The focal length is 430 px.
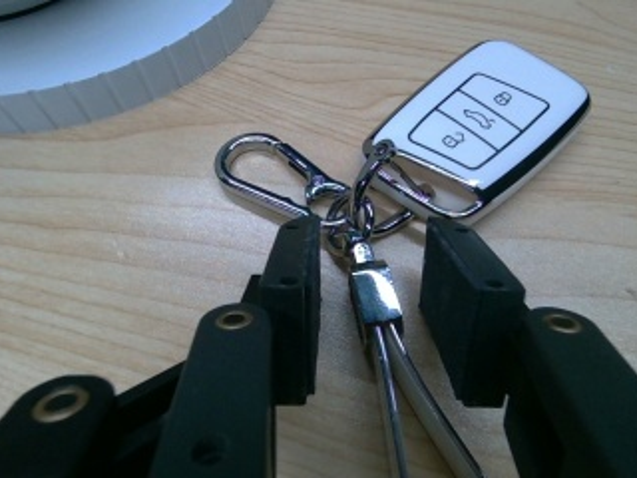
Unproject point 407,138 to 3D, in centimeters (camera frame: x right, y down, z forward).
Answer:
(2.3, -2.7, 11.3)

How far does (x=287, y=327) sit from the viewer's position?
7.1 cm

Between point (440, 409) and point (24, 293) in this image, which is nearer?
point (440, 409)

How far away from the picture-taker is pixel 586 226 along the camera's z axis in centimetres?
11.8

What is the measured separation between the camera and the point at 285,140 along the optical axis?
0.13m

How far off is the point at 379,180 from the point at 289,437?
67mm

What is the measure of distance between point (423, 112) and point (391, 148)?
15 millimetres

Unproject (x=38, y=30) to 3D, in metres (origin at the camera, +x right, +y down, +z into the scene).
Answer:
(-0.089, -0.066, 0.141)

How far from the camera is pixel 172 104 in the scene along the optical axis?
5.61 inches

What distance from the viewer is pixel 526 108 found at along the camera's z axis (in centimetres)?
11.6

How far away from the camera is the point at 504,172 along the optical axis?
10.8 cm

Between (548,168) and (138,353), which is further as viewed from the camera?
(548,168)

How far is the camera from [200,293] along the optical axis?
11.3cm

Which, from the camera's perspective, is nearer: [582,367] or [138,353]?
[582,367]

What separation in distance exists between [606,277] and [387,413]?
6.9 cm

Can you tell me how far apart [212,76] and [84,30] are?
4.1cm

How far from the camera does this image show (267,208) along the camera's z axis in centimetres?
12.2
